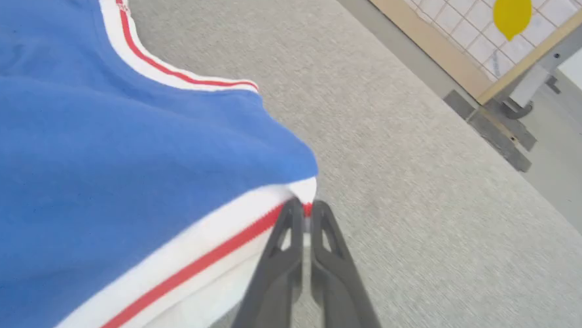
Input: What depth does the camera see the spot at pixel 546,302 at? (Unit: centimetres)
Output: Approximately 23.4 centimetres.
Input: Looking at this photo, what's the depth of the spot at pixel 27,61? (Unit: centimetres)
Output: Approximately 18.4 centimetres.
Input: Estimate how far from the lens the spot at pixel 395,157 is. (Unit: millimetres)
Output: Approximately 257 millimetres.
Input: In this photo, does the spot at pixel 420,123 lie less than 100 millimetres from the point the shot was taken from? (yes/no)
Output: No.
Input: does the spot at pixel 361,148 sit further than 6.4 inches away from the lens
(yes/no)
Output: Yes.
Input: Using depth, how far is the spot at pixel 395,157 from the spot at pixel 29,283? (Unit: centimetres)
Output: Approximately 23.8 centimetres.
